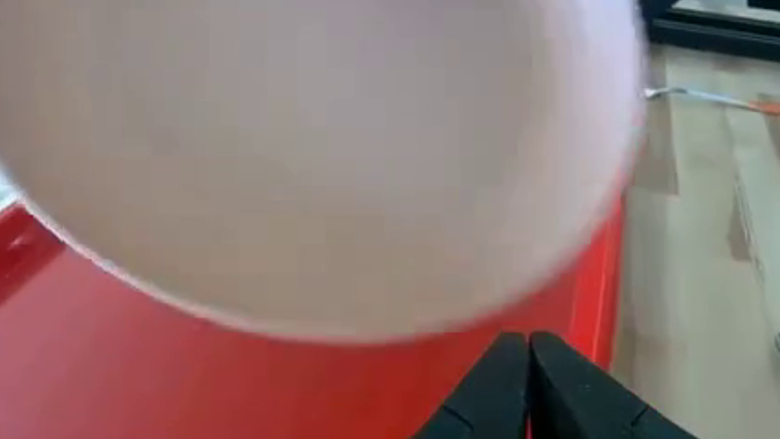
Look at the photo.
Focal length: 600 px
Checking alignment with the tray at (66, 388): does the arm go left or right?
Left

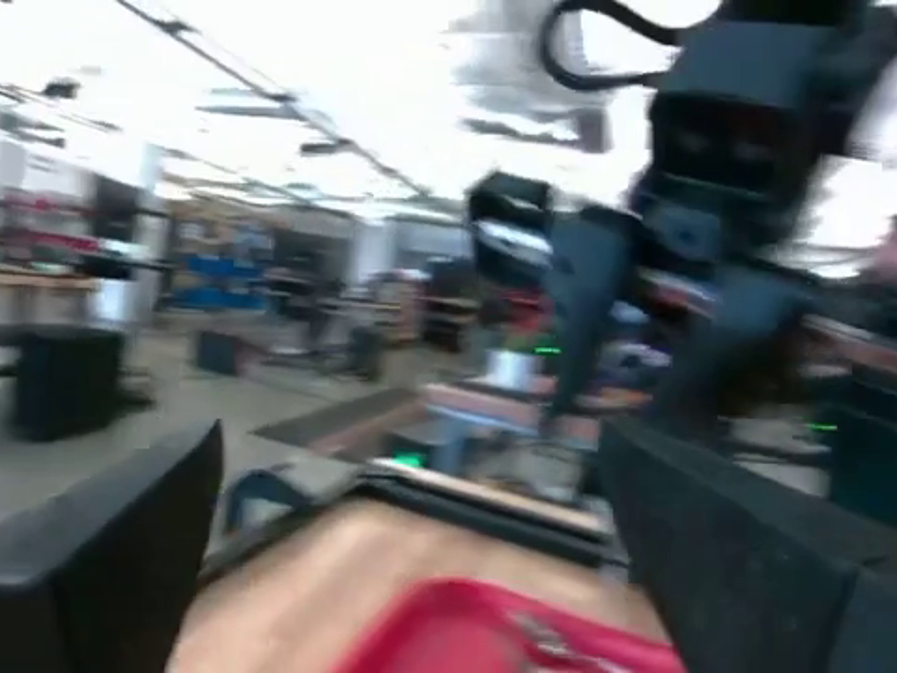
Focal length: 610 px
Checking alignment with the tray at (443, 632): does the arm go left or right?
Right

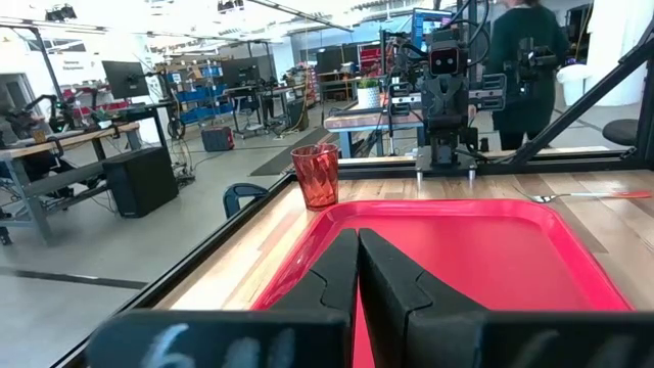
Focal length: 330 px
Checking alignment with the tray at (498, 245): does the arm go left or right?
Right

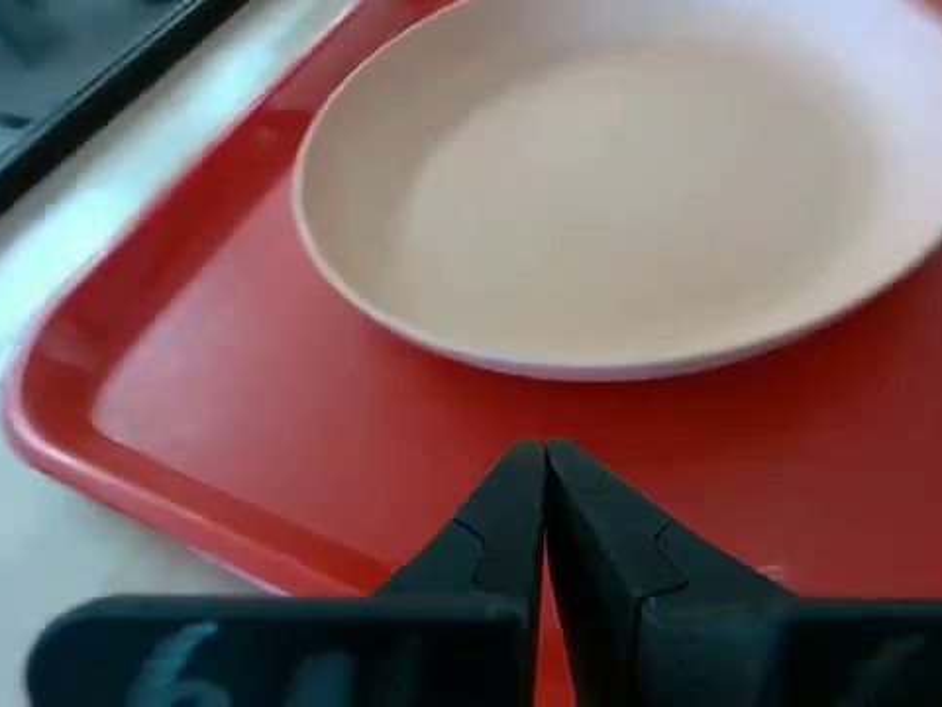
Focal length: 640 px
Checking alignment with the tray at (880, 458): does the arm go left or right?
Right

